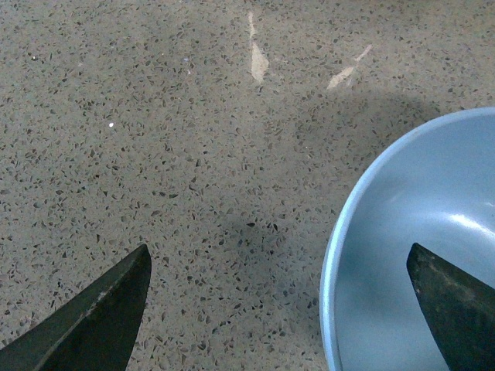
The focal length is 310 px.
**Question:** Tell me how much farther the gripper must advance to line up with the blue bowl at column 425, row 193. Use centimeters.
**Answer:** 4.1 centimeters

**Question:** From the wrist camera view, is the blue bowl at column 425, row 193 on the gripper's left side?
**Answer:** no

